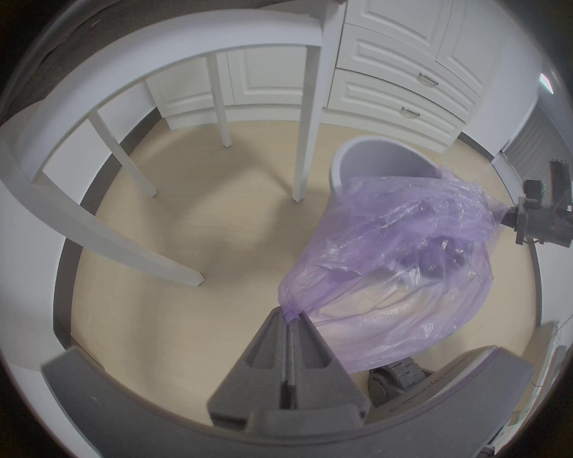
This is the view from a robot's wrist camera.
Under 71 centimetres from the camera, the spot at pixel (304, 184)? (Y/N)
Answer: Y
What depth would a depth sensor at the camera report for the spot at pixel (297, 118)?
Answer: ~61.7 centimetres
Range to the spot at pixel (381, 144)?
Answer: ~20.1 centimetres
